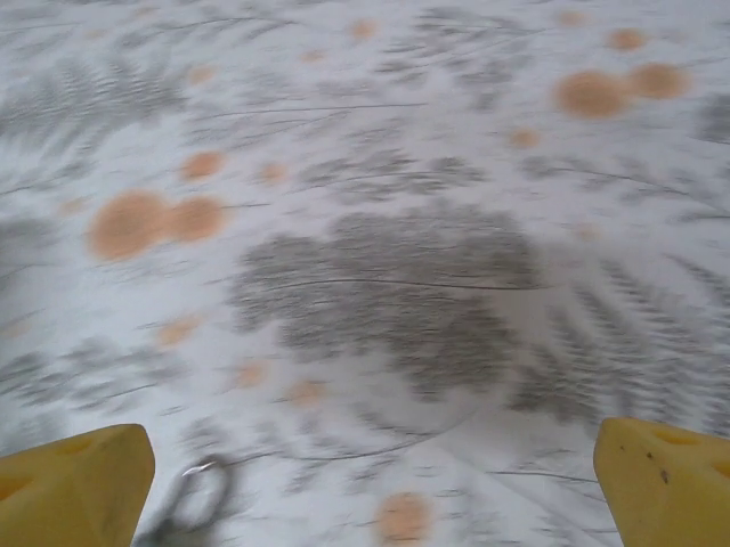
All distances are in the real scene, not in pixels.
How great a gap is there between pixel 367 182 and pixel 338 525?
0.558 feet

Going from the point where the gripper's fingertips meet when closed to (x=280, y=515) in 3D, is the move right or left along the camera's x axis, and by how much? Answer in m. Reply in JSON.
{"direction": "left", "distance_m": 0.038}

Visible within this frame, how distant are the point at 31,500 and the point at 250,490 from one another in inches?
5.46

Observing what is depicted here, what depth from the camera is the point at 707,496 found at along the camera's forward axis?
0.07 metres

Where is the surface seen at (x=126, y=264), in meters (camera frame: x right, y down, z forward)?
(-0.134, -0.005, 0.245)

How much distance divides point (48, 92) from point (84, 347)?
20.7 centimetres

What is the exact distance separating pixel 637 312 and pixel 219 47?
314 millimetres

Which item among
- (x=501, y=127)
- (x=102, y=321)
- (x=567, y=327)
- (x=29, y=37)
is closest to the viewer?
(x=567, y=327)

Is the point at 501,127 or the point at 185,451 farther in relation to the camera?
the point at 501,127

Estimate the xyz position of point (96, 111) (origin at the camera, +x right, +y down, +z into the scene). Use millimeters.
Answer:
(-186, -111, 301)

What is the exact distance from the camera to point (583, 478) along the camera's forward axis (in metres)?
0.18

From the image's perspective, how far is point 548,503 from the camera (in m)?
0.17

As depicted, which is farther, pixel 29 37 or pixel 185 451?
pixel 29 37

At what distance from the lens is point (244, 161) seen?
0.880 feet

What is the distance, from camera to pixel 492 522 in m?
0.17

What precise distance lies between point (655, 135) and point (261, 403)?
254 millimetres

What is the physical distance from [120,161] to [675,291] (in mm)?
319

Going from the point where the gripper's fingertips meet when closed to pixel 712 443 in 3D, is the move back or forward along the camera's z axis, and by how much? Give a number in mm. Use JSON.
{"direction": "back", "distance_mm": 17}

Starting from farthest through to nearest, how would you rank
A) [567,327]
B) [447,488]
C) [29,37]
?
[29,37], [567,327], [447,488]

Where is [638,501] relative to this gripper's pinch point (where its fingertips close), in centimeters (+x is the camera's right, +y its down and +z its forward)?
(4.8, 0.7, -1.2)

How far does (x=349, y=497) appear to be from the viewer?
184 mm

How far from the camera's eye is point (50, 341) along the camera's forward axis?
229 millimetres

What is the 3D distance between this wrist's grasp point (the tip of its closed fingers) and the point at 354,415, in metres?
0.11

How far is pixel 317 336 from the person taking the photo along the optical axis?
21.5cm

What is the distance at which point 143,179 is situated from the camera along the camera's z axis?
0.886ft

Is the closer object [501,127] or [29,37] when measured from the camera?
[501,127]

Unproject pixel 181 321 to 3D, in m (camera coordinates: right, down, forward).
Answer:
(-0.095, 0.025, 0.226)
